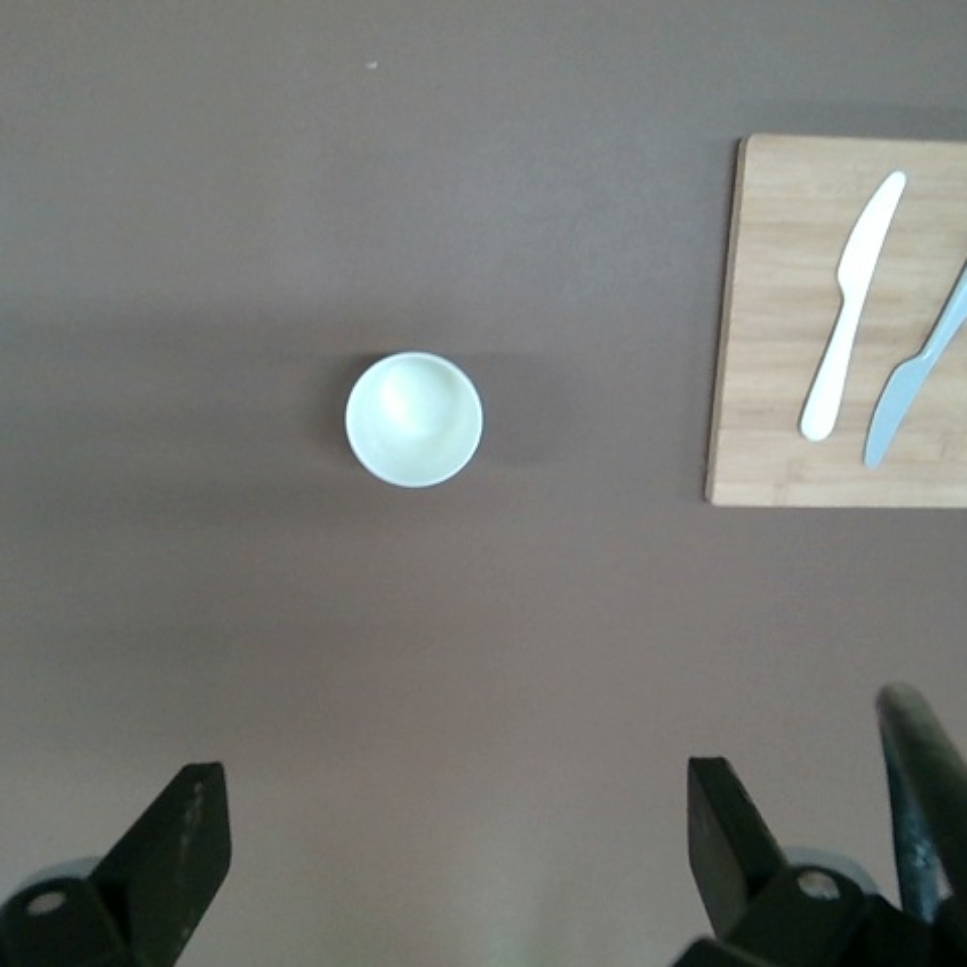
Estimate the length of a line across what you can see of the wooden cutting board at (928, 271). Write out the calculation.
Real size ~ 23.8 cm
Edges: (927, 504), (930, 143)
Size in pixels = sqrt((930 - 927)**2 + (504 - 143)**2) = 361 px
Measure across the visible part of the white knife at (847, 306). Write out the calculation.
Real size ~ 16.7 cm
Edges: (809, 437), (885, 180)
Size in pixels = sqrt((885 - 809)**2 + (437 - 180)**2) = 268 px
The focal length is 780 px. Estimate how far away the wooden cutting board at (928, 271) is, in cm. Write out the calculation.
Depth = focal length * real size / size in pixels = 780 * 23.8 / 361 = 51.4 cm
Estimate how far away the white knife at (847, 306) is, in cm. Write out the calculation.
Depth = focal length * real size / size in pixels = 780 * 16.7 / 268 = 48.6 cm
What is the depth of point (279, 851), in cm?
59.7
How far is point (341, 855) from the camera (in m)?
0.603
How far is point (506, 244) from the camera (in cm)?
49.3
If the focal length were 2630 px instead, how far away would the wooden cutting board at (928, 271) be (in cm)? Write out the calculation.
Depth = focal length * real size / size in pixels = 2630 * 23.8 / 361 = 173.4 cm
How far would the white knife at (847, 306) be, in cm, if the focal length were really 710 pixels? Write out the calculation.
Depth = focal length * real size / size in pixels = 710 * 16.7 / 268 = 44.2 cm
